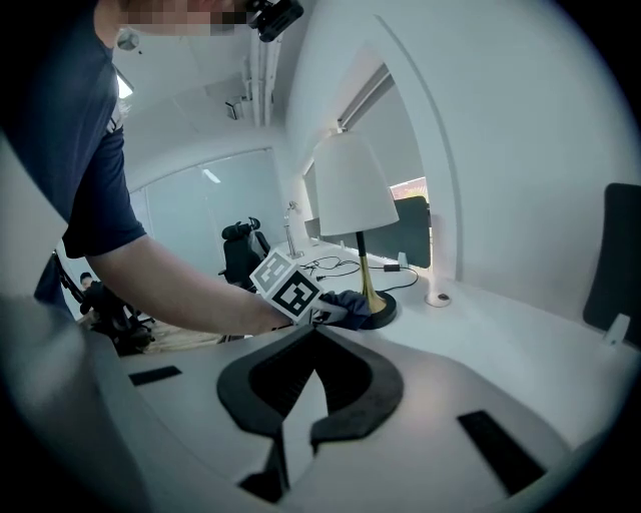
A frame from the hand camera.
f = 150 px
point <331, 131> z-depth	116 centimeters
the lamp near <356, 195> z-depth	23 centimeters
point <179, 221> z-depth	199 centimeters
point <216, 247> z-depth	224 centimeters
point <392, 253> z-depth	60 centimeters
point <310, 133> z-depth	129 centimeters
